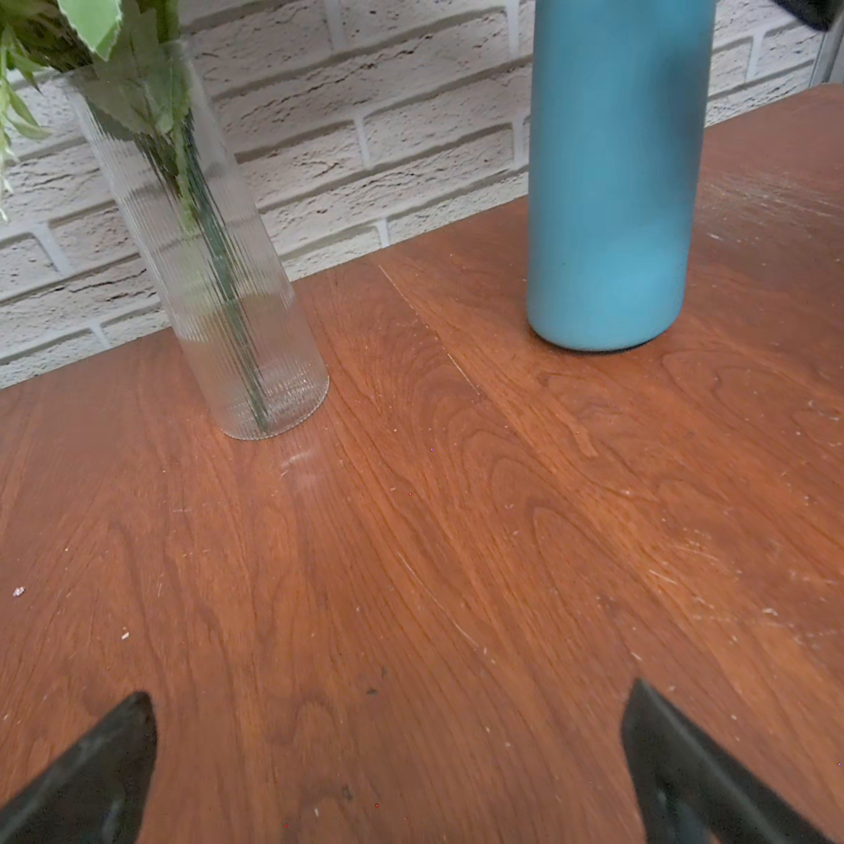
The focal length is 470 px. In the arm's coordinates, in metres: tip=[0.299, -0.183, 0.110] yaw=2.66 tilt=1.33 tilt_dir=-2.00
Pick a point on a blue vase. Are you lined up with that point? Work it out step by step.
Blue vase: at (622, 54)
Going straight down, the gripper lands at: (453, 831)
Gap right in the image ~ 0.121 m
Gap up in the image ~ 0.238 m
Image right, in the arm's axes = (cos(yaw), sin(yaw)) = (cos(2.66), sin(2.66)) = (-0.886, 0.463)
Image up, in the arm's axes = (-sin(yaw), cos(yaw)) = (-0.463, -0.886)
Move = gap right * image right + gap up * image up = 0.121 * (-0.886, 0.463) + 0.238 * (-0.463, -0.886) = (-0.217, -0.155) m
Goal = tip + move = (0.299, -0.183) + (-0.217, -0.155) = (0.082, -0.338) m
Distance to move = sqrt((-0.217)**2 + (-0.155)**2) = 0.267 m
Lined up (within 0.02 m)? 0.267 >= 0.02, so no
